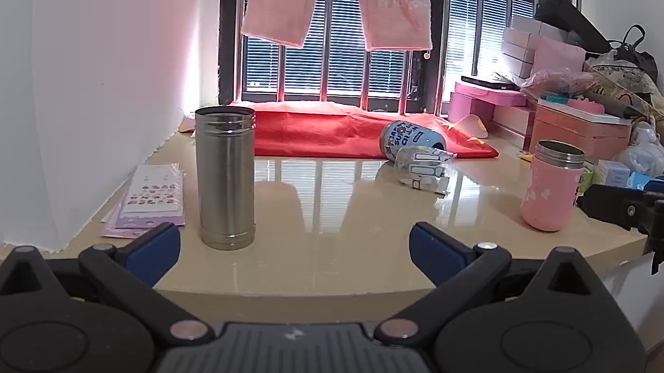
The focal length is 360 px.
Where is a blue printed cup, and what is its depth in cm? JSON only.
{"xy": [413, 139], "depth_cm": 62.7}
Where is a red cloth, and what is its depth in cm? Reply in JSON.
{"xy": [345, 130], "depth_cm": 85.3}
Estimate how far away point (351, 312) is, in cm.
31.6
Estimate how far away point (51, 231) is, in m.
0.322
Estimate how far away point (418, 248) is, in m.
0.131
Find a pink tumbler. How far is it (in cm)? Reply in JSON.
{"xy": [551, 186], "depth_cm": 39.7}
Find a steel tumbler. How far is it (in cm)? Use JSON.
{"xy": [225, 176], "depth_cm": 36.5}
